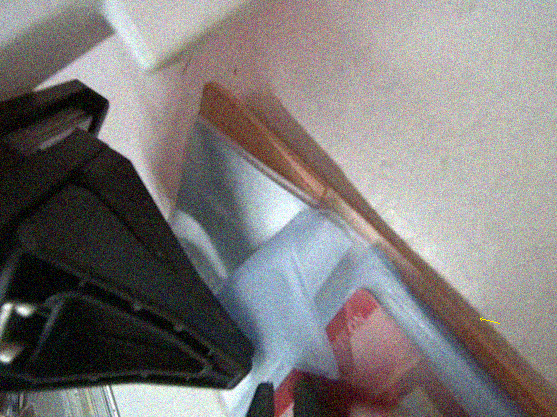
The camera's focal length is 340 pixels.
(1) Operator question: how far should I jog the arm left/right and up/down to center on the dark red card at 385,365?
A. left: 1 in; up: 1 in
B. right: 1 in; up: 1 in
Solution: B
